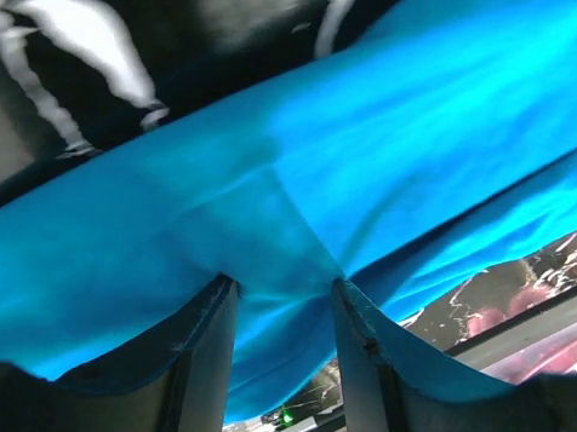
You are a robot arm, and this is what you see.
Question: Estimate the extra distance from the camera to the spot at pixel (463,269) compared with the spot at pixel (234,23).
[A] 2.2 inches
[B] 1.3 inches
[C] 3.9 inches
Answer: [C] 3.9 inches

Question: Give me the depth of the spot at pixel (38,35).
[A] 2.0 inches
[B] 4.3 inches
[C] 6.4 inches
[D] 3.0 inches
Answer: [D] 3.0 inches

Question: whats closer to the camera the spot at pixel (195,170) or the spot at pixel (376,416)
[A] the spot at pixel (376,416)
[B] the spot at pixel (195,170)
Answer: [A] the spot at pixel (376,416)

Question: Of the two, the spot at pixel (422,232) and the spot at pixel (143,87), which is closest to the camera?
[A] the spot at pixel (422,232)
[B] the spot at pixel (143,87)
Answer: [B] the spot at pixel (143,87)

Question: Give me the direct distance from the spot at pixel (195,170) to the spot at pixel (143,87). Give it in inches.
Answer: 0.8 inches

